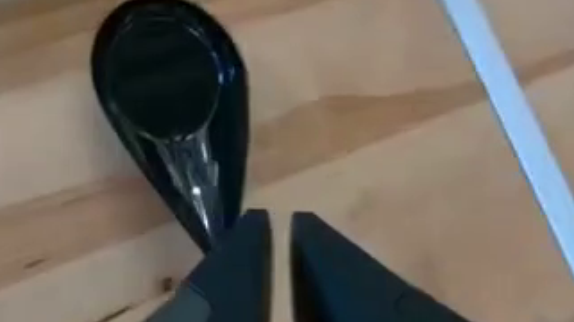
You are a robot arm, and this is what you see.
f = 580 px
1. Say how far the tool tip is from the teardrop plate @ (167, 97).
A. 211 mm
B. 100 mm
B
